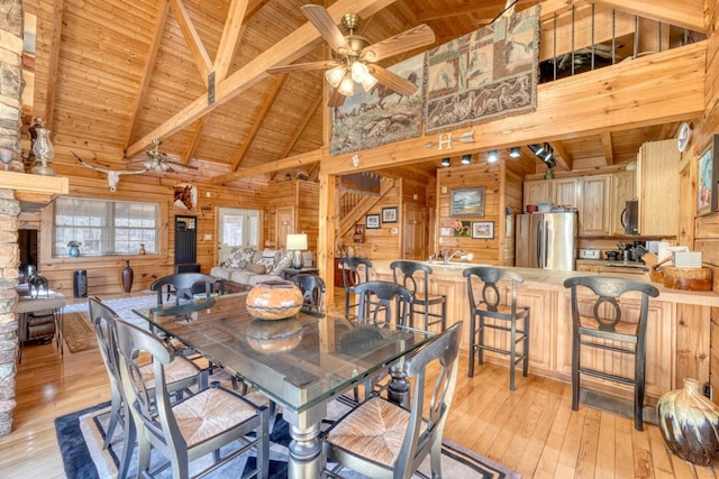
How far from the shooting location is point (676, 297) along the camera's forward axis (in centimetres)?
215

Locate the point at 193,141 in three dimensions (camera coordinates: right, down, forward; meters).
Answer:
(-3.76, -2.22, 7.23)

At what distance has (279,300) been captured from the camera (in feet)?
6.59

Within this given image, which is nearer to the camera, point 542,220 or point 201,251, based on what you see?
point 542,220

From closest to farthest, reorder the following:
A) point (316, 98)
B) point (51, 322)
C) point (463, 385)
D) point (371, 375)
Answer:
1. point (371, 375)
2. point (463, 385)
3. point (51, 322)
4. point (316, 98)

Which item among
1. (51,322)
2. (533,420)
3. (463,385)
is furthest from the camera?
(51,322)

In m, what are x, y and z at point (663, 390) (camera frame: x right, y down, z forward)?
(2.27, 1.13, 2.38)

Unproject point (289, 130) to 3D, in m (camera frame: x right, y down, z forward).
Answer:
(-1.81, -2.82, 8.23)

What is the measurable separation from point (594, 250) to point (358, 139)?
4912 mm

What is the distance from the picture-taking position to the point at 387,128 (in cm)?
393

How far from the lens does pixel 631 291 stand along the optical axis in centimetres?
211

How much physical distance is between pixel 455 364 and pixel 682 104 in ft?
8.36

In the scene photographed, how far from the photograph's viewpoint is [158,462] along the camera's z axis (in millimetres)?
1828

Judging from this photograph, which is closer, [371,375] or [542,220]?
[371,375]

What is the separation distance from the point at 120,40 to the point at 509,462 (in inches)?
293

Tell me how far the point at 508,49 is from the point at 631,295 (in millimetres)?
2362

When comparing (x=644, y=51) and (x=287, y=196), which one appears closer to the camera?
(x=644, y=51)

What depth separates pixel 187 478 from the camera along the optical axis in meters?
1.22

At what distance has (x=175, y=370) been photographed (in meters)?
1.88

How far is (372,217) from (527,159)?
11.7 feet

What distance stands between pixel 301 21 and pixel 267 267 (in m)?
4.85

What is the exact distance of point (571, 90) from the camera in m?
2.67

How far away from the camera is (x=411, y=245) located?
25.5ft
